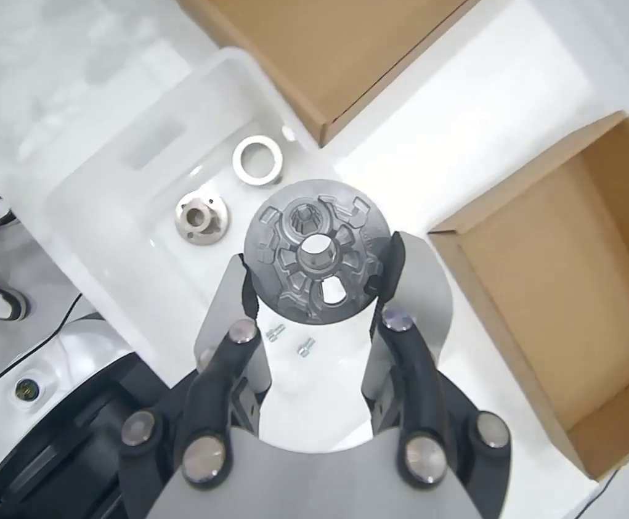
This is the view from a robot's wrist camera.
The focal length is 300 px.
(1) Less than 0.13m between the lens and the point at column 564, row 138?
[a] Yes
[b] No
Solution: [b]
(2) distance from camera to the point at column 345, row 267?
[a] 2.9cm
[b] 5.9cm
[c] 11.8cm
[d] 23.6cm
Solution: [c]
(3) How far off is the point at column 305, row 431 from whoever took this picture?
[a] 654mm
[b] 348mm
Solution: [b]
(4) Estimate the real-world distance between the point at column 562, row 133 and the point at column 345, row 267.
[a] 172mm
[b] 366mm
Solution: [b]
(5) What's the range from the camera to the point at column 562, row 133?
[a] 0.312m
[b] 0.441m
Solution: [a]
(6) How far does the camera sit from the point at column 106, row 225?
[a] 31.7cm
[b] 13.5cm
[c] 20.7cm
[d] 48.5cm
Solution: [a]
